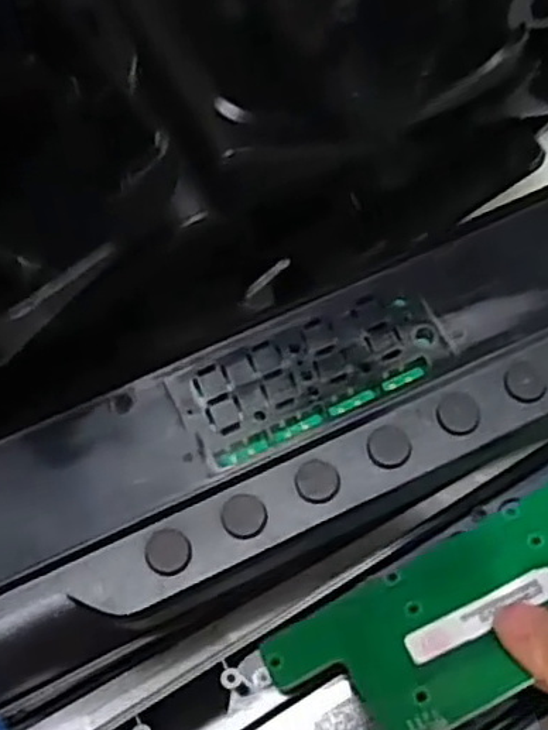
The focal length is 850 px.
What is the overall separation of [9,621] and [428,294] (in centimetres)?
14.6

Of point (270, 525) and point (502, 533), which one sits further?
point (502, 533)

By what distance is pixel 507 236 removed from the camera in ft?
0.839

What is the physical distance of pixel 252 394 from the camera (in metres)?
0.238

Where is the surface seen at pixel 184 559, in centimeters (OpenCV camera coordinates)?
(-2.3, 5.1, 21.9)

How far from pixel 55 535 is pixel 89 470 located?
0.019 metres

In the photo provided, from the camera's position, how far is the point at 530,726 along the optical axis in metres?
0.250

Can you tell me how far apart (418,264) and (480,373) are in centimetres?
3.7

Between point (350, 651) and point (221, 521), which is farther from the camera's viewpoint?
point (350, 651)

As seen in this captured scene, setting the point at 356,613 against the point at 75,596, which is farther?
the point at 356,613

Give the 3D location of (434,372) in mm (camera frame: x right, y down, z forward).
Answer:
(46, 2, 240)

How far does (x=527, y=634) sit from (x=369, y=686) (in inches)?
1.89

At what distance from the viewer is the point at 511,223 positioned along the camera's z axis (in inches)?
10.08

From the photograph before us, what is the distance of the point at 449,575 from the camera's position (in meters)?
0.258

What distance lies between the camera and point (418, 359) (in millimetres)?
242

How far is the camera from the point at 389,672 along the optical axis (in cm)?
23.9

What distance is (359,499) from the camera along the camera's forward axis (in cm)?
22.7

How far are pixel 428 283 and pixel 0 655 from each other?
0.156 m

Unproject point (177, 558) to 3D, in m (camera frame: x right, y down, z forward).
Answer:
(-0.025, 0.051, 0.219)

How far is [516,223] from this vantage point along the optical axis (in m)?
0.256
